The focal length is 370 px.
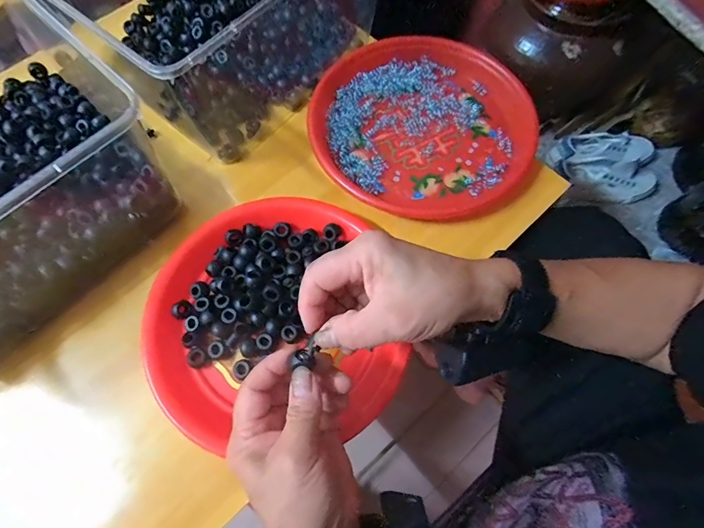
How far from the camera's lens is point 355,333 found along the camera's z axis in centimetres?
21.5

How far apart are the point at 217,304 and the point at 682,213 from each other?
102.3 centimetres

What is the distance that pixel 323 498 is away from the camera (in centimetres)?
21.3

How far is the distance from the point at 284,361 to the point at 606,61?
0.985m

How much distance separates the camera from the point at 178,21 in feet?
1.490

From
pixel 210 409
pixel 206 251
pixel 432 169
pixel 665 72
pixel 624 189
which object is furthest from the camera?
pixel 624 189

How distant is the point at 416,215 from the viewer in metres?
0.374

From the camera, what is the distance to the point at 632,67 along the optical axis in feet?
2.678

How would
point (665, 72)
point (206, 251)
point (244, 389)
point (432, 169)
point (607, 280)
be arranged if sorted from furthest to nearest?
point (665, 72) > point (432, 169) > point (206, 251) > point (607, 280) > point (244, 389)

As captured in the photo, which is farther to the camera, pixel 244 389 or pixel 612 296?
pixel 612 296

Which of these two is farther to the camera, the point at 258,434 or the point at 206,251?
the point at 206,251

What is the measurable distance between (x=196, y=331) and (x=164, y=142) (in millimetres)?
238

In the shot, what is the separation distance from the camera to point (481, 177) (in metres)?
0.404

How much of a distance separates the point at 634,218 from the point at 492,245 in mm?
677

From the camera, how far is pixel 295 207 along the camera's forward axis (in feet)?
1.211

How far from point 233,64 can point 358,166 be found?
19.7 cm

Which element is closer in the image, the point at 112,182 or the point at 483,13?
the point at 112,182

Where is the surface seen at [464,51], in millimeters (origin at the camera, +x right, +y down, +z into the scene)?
(131, -250, 445)

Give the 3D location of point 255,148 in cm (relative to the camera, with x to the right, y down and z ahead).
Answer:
(-11.0, -13.1, 42.4)

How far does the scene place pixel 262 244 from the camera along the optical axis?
1.164 ft

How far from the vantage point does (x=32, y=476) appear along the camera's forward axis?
1.091 ft

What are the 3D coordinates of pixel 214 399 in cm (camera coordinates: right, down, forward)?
(-11.9, 11.7, 31.7)

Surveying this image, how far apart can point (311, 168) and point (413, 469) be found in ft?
2.061
